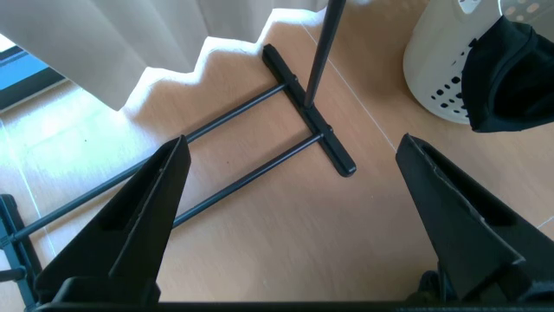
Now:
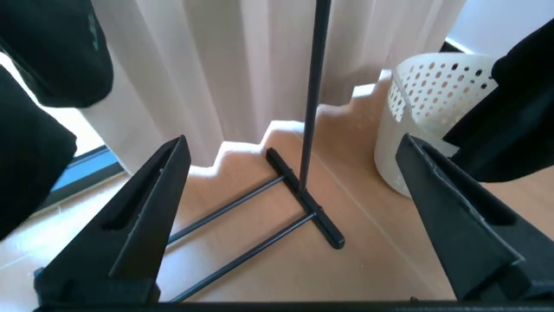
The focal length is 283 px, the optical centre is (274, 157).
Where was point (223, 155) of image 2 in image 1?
[207, 55]
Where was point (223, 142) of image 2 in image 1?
[207, 38]
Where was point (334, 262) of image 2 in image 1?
[342, 192]
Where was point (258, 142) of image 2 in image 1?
[254, 40]
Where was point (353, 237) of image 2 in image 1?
[366, 164]
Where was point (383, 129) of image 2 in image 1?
[429, 23]
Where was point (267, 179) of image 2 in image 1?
[264, 88]
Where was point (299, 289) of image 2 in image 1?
[298, 222]
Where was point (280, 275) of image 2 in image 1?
[278, 206]
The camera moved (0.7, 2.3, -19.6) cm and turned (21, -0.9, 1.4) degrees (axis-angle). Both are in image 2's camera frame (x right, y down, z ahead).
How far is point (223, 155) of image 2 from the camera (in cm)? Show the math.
In image 1: (207, 55)
Lens distortion: small
Corrected for the turn = (207, 55) rotated by (-21, 0.9, -1.4) degrees = (214, 164)
Parallax in x = 214 − 223 = -9 px, too small to triangulate
Depth ≈ 102.8 cm
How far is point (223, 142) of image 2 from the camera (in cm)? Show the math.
In image 1: (207, 38)
Lens distortion: small
Corrected for the turn = (207, 38) rotated by (-21, 0.9, -1.4) degrees = (215, 150)
Parallax in x = 215 − 223 = -8 px, too small to triangulate
Depth ≈ 102.8 cm
